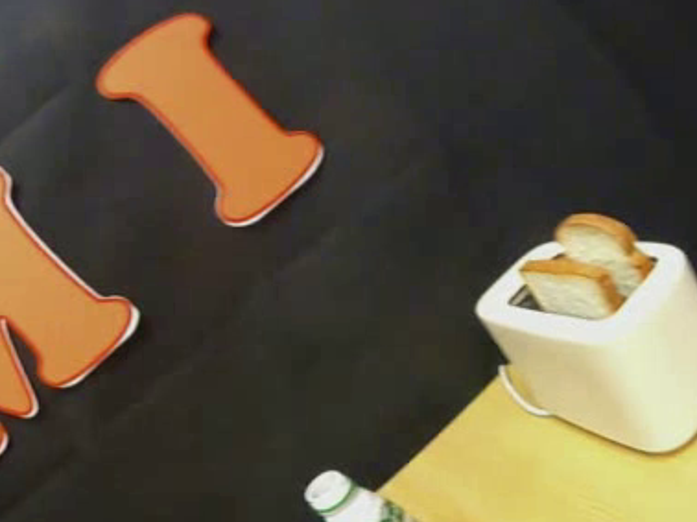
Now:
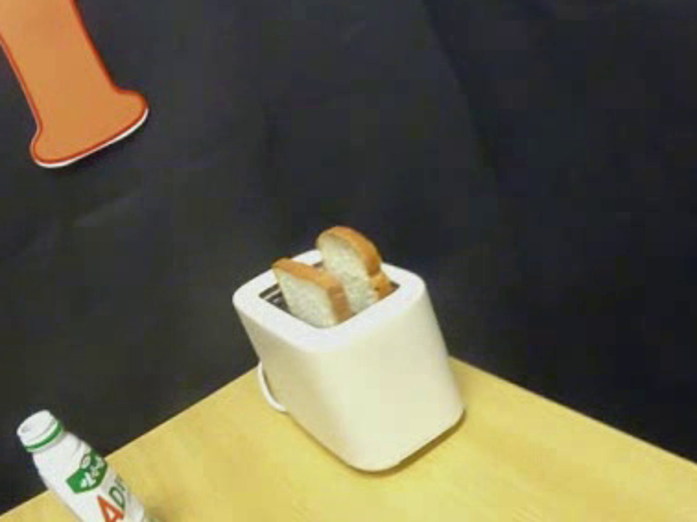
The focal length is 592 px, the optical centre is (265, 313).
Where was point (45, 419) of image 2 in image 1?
[334, 479]
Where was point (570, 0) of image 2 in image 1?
out of view
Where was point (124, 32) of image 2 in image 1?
[270, 72]
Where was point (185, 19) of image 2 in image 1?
[322, 48]
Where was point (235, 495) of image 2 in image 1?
[532, 511]
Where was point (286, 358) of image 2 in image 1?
[564, 359]
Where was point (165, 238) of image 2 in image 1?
[378, 270]
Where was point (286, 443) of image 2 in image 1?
[563, 446]
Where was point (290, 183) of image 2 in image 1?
[478, 187]
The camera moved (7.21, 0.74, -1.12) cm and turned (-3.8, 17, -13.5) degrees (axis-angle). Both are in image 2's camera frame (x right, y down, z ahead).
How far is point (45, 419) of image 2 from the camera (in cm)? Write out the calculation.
Same point in image 1: (334, 479)
Lens distortion: too large to triangulate
Depth ≈ 44.4 cm
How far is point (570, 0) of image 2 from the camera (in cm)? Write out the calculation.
Same point in image 1: out of view, so can't triangulate
Depth ≈ 58.7 cm
